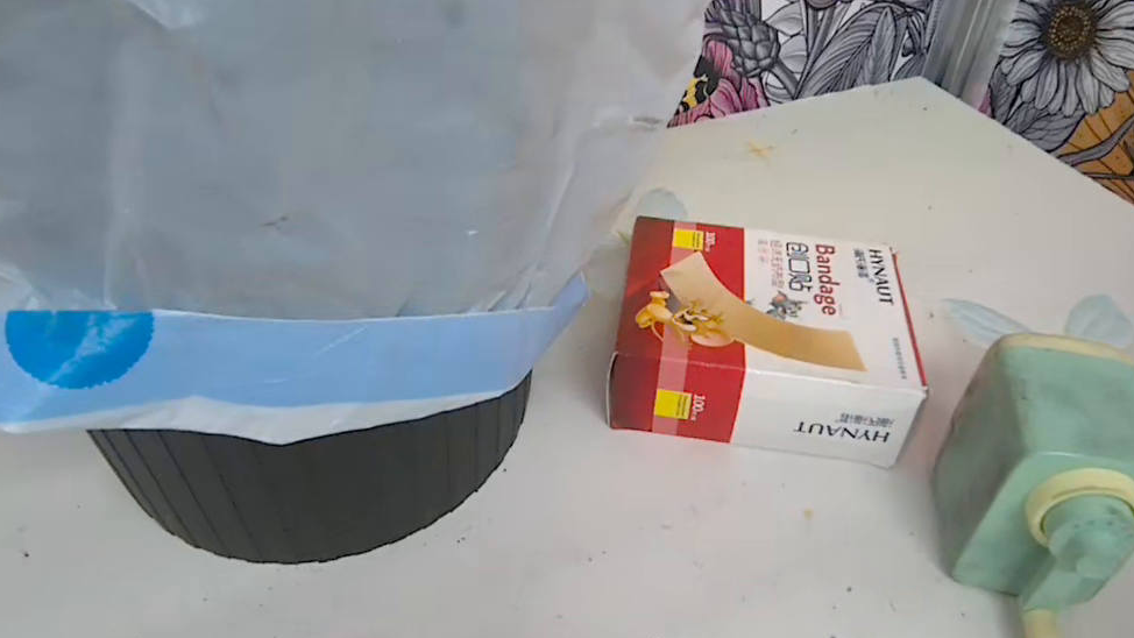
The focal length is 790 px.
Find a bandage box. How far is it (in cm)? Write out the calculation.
Location: (763, 348)
Endpoints: (619, 318), (920, 360)
Apparent size = sqrt((920 - 619)**2 + (360 - 318)**2) = 304 px
True size ~ 13.3 cm
Depth = focal length * true size / apparent size = 790 * 13.3 / 304 = 34.6 cm
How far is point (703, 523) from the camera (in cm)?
33.0
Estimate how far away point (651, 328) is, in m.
0.347
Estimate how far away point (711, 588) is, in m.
0.309
